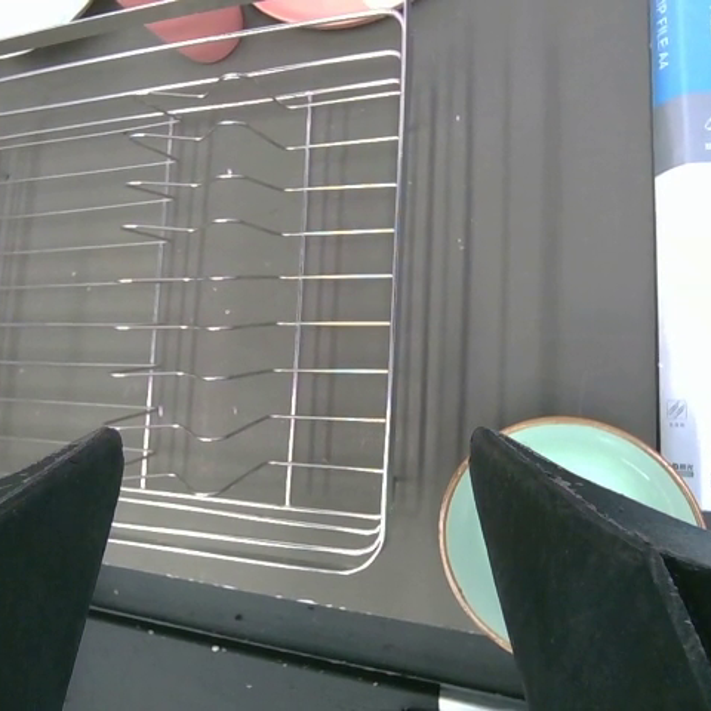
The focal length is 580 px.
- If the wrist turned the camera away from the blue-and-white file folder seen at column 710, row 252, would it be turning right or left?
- left
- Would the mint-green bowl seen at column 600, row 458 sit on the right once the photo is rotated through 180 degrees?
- no
